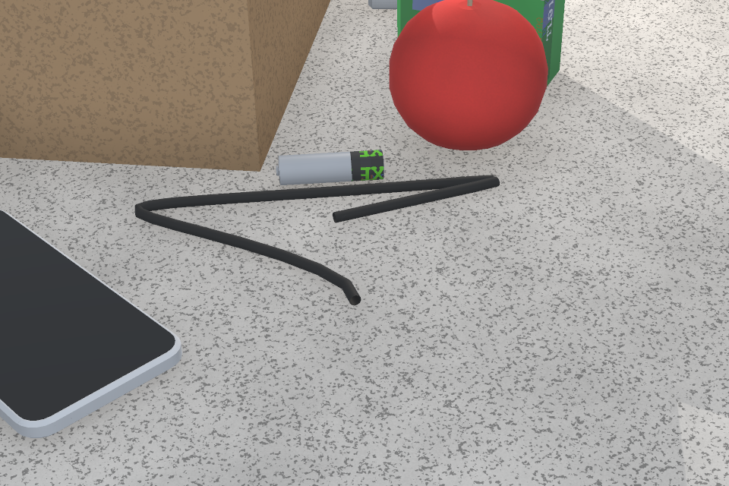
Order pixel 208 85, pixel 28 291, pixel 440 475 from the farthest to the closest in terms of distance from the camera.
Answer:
1. pixel 208 85
2. pixel 28 291
3. pixel 440 475

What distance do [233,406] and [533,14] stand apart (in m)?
0.285

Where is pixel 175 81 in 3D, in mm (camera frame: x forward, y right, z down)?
(569, -89, -76)

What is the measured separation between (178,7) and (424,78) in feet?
0.385

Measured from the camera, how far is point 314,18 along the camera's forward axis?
71.3cm

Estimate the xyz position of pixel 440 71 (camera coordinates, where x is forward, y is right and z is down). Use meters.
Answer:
(0.559, 0.035, -0.079)

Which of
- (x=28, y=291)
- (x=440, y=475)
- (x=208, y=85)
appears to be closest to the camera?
(x=440, y=475)

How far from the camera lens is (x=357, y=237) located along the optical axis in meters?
0.540

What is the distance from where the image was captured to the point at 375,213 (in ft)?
1.816

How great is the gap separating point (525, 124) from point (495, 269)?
9.8 cm

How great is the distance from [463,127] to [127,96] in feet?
0.530

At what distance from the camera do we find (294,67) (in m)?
0.662

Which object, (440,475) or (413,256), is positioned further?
(413,256)

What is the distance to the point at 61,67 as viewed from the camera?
1.881 ft

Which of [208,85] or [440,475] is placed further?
[208,85]

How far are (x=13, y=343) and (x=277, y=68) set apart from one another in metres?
0.217

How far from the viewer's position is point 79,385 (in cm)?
44.6

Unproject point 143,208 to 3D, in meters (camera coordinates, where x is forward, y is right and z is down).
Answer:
(0.557, -0.102, -0.016)

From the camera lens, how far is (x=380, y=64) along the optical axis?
0.689 meters

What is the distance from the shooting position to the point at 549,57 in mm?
650

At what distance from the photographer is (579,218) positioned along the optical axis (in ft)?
1.804

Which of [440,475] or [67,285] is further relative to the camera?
[67,285]

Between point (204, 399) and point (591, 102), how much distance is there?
0.298 meters
